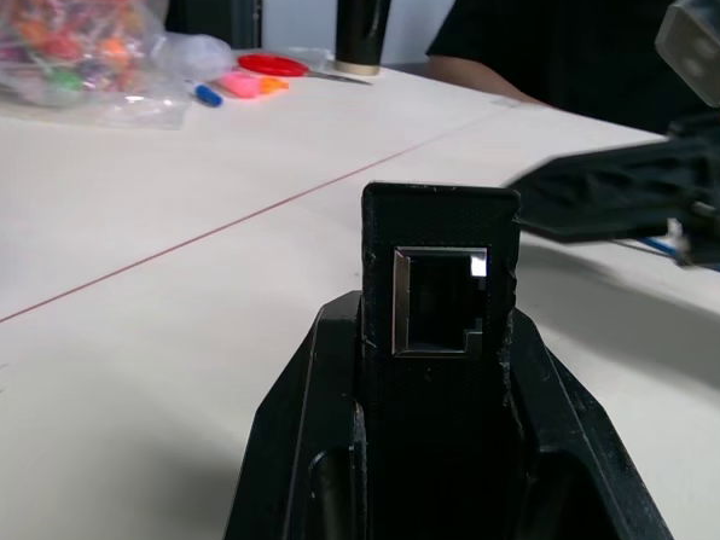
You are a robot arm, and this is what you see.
(1) Can you tell how far the spot at pixel <114, 364> is from the camera?
A) 298 millimeters
B) 586 millimeters
C) 152 millimeters
Solution: C
(2) Does the spot at pixel <714, 239> lie farther from the camera than the spot at pixel <523, 320>?
A) No
B) Yes
Solution: B
(3) How far away does the spot at pixel <551, 360> sit from the point where this was shot?
A) 45 millimeters
B) 72 millimeters
C) 28 millimeters
D) 18 millimeters
Solution: B
(4) Please compare the spot at pixel <402, 292> and the spot at pixel <573, 164> and say which is nearer to the camera.
A) the spot at pixel <573, 164>
B) the spot at pixel <402, 292>
Solution: B
(5) How far do you reckon the spot at pixel <551, 360> is from the spot at pixel <105, 5>?
A) 1821 millimeters
B) 865 millimeters
C) 411 millimeters
D) 195 millimeters
Solution: C
(6) what is distance of the spot at pixel <105, 5> to the camera
A) 754 millimeters
B) 1624 millimeters
C) 162 millimeters
D) 350 millimeters
Solution: D
